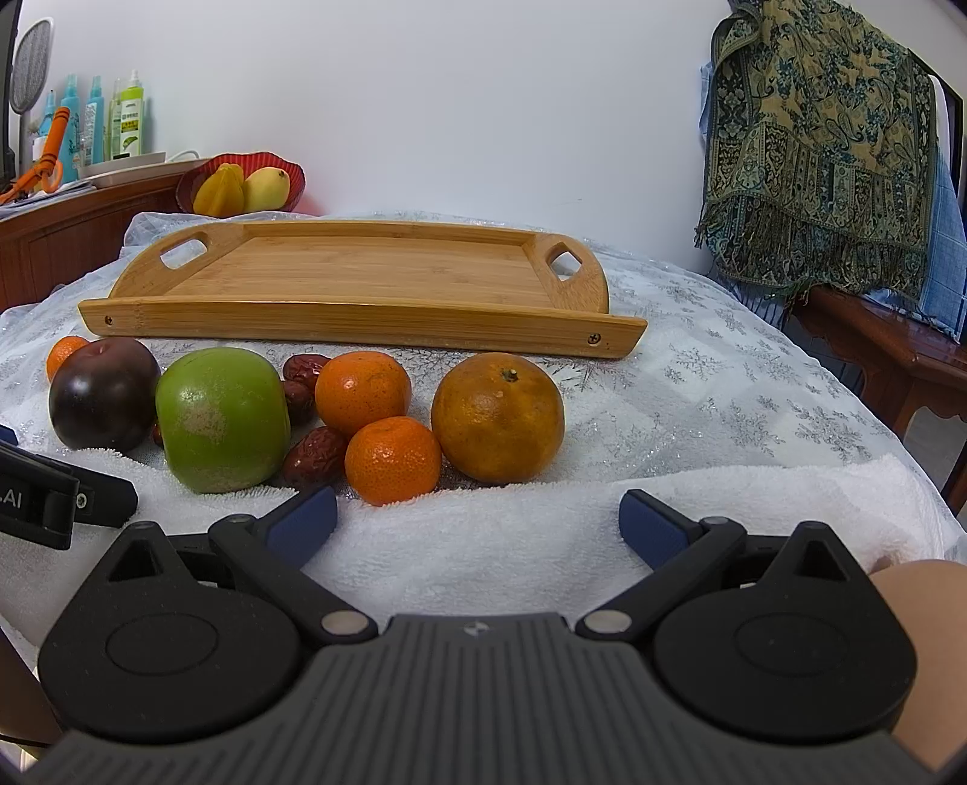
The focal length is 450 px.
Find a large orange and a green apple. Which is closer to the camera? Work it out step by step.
Large orange: pixel (498, 410), depth: about 15.5 cm
Green apple: pixel (219, 401), depth: about 13.4 cm
Depths: 13.4 < 15.5
Answer: green apple
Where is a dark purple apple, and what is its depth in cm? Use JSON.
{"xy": [102, 390], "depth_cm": 14.2}
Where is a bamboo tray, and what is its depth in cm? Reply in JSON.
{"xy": [320, 282], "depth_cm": 31.4}
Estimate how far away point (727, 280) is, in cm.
60.8
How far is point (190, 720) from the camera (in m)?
0.03
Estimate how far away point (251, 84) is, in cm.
62.6
